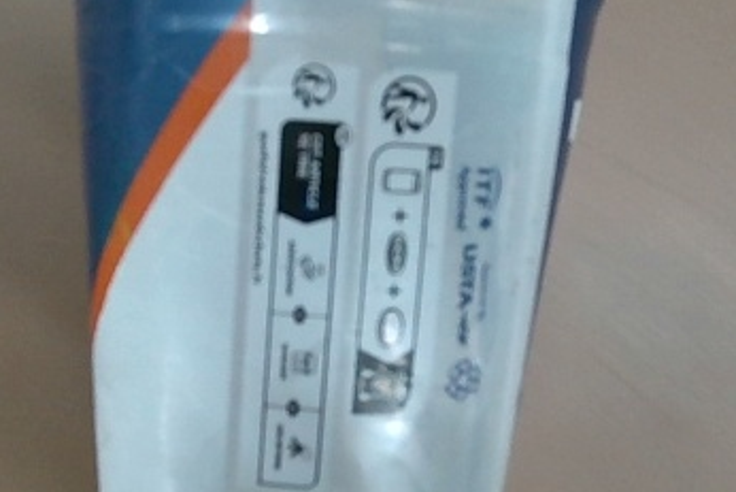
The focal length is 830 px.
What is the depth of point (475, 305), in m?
0.100
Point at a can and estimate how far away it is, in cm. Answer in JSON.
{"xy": [332, 47], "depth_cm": 9.0}
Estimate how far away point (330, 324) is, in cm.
9.6
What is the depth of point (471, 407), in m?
0.102
